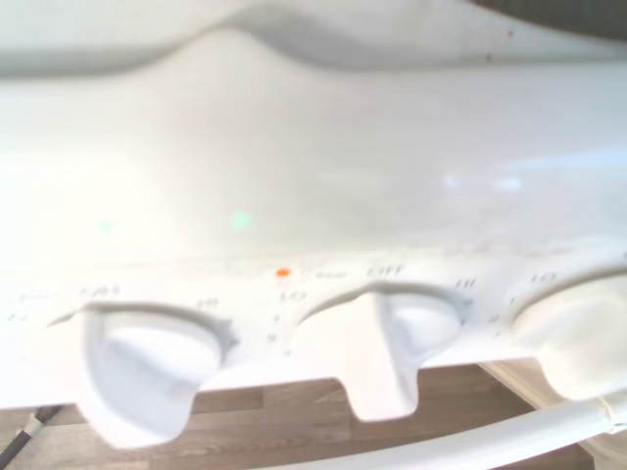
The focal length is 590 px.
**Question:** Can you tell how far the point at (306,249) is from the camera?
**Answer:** It's 13.6 centimeters away.

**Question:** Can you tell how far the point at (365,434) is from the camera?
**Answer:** It's 102.5 centimeters away.

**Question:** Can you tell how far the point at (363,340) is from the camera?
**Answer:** It's 15.0 centimeters away.

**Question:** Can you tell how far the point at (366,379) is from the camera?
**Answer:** It's 15.7 centimeters away.

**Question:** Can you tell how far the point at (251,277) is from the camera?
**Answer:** It's 14.5 centimeters away.

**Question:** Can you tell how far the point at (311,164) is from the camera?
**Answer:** It's 11.7 centimeters away.

